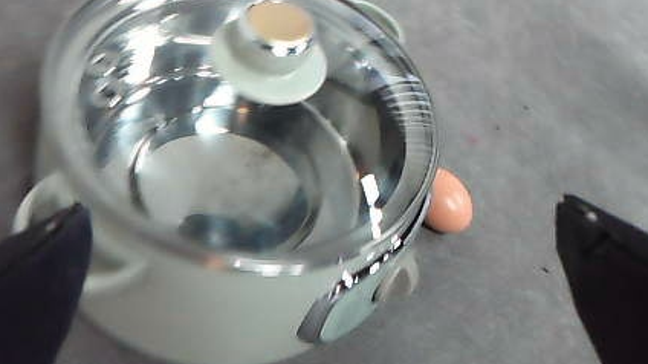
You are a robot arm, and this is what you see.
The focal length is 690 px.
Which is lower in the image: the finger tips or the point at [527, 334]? the point at [527, 334]
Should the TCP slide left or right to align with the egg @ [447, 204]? right
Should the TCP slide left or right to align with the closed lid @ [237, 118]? left
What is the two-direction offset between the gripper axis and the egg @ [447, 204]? 9.7 cm right, then 21.0 cm down
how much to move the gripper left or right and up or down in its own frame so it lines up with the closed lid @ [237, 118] 6.7 cm left, then 14.0 cm down
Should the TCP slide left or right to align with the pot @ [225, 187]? left
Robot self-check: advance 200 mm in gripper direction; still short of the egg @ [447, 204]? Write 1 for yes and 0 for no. 1
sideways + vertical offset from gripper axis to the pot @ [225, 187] 7.2 cm left, then 17.7 cm down
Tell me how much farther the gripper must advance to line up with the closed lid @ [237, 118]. about 37.2 cm
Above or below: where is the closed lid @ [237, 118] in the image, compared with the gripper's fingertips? above
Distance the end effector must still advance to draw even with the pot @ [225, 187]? about 33.1 cm
